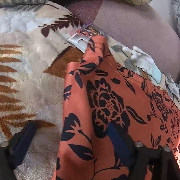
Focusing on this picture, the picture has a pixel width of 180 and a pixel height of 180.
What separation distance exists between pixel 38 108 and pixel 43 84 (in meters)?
0.034

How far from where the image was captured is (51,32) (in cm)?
19.0

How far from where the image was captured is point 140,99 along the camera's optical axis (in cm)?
18.8

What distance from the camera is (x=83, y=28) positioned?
9.43 inches

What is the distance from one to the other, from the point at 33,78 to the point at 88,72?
7.4cm

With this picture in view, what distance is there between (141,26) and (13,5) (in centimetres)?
38.2

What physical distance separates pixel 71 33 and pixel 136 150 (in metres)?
0.241

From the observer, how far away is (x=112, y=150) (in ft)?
0.371

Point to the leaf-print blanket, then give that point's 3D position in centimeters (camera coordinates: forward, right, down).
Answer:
[2, 76], at (11.1, -11.3, -1.9)

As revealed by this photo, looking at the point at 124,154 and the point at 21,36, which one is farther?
the point at 21,36

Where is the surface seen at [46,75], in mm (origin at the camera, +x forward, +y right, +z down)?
(146, -61, -22)

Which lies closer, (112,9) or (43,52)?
(43,52)

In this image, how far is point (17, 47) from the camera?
143 millimetres

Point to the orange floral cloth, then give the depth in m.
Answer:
(107, 105), 0.139 m

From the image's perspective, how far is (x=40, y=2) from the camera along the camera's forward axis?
0.189 meters

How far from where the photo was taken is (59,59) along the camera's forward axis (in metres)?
0.171

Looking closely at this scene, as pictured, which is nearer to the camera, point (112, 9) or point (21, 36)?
point (21, 36)

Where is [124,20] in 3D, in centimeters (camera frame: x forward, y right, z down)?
(27.9, 11.4, -21.1)

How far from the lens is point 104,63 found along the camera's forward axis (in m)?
0.166
